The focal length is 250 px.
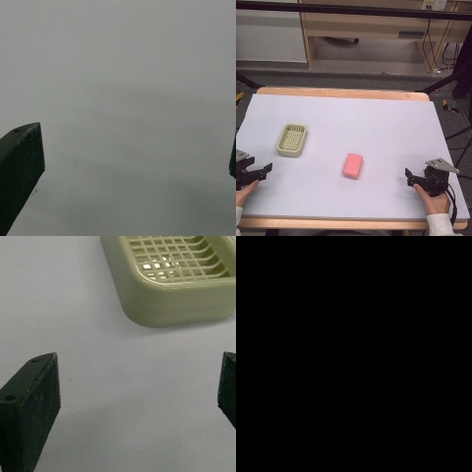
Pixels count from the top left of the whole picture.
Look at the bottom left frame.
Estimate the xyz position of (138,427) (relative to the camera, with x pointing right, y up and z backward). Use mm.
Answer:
(11, -38, -130)

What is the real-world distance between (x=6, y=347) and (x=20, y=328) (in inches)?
0.61

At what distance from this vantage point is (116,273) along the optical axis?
0.177m

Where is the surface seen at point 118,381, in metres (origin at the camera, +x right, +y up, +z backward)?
(0.000, -0.016, -0.144)

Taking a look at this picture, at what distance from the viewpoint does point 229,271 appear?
17.2 centimetres

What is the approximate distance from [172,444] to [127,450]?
0.076 ft

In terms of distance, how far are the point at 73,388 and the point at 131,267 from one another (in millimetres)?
80

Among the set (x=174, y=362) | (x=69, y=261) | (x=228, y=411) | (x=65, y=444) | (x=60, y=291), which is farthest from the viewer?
(x=69, y=261)

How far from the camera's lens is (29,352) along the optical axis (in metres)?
0.149

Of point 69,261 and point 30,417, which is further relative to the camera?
point 69,261

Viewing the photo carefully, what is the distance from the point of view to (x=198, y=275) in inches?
6.97

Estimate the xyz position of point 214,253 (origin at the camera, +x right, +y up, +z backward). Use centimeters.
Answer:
(7.2, 7.4, -18.6)

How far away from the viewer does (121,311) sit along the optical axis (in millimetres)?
174

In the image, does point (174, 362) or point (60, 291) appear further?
point (60, 291)

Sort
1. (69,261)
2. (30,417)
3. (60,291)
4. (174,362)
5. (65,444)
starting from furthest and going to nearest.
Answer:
(69,261)
(60,291)
(174,362)
(65,444)
(30,417)

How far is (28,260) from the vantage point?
0.196 m

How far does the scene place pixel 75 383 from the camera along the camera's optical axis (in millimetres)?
140

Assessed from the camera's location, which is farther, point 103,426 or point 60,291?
point 60,291

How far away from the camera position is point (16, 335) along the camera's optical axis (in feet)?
0.509

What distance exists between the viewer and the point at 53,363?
91 millimetres

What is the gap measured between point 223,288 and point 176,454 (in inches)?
4.00

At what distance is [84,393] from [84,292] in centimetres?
7.9
